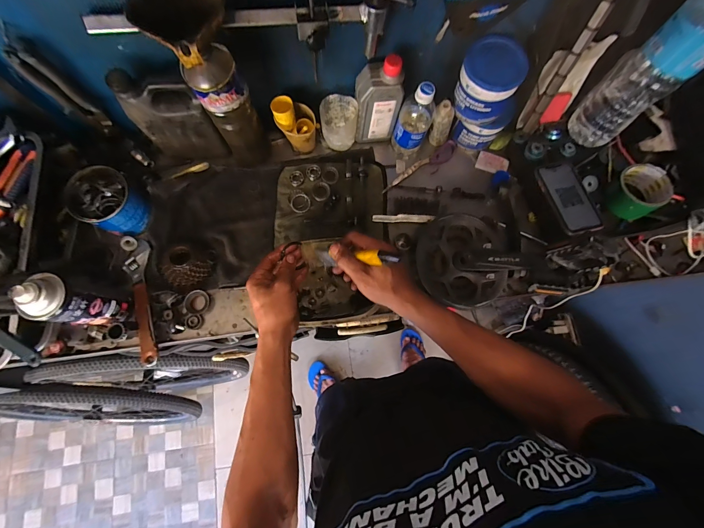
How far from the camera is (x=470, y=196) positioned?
65.1 cm

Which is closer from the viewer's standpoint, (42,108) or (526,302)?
(42,108)

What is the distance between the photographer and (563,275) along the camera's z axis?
1.908 ft

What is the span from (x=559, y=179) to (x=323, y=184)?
46.0 centimetres

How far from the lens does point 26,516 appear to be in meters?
1.186

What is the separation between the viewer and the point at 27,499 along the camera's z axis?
1.209 metres

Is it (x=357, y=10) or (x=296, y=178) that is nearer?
(x=357, y=10)

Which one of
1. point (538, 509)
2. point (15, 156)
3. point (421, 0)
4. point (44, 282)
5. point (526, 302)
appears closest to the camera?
point (538, 509)

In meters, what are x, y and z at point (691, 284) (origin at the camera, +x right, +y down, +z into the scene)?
(0.787, 0.048, 0.717)

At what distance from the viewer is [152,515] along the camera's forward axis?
3.981 ft

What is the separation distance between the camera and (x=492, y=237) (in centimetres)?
59.2

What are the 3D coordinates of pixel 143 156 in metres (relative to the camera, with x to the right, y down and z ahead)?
(-0.422, -0.218, 0.626)

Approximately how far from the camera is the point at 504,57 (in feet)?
1.655

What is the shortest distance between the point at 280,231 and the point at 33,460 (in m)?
1.580

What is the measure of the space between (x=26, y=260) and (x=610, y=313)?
4.417ft

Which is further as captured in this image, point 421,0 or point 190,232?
point 190,232

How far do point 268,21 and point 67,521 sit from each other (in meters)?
1.829

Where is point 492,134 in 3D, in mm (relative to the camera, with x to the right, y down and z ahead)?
(286, -264, 632)

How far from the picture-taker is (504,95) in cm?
51.7

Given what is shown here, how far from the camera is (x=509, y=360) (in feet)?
1.224

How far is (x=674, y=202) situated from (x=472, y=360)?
22.21 inches

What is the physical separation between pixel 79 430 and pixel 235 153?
1.455 meters

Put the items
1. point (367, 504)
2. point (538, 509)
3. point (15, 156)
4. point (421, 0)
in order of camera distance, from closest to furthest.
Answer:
1. point (538, 509)
2. point (367, 504)
3. point (421, 0)
4. point (15, 156)
